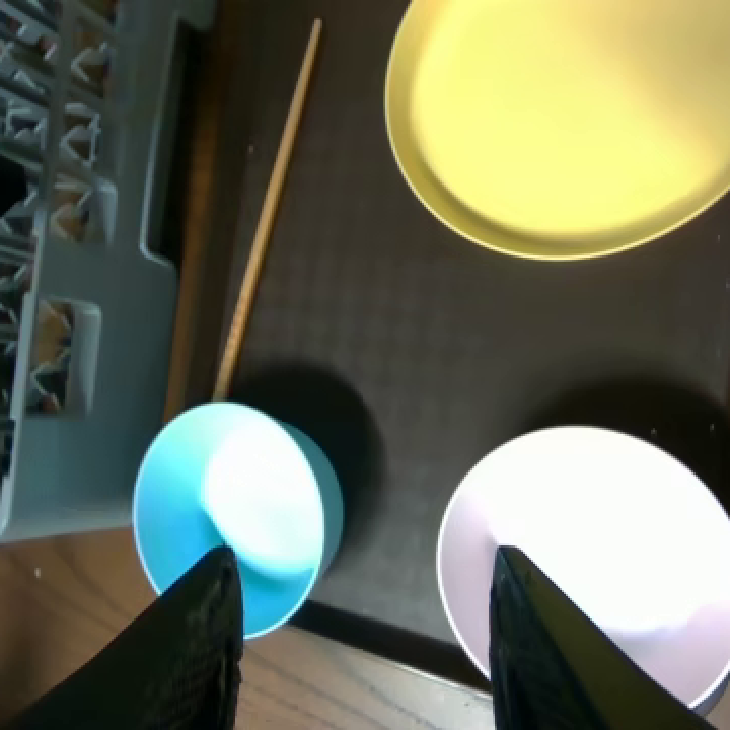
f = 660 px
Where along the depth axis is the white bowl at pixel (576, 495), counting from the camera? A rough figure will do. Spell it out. Twenty-nine centimetres.
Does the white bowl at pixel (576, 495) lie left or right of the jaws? Right.
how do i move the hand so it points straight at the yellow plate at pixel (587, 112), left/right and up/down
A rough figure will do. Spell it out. Eleven centimetres right / five centimetres up.
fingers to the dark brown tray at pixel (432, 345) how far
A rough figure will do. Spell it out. Twenty-five centimetres.
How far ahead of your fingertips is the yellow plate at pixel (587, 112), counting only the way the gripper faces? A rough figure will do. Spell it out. Twenty-seven centimetres.
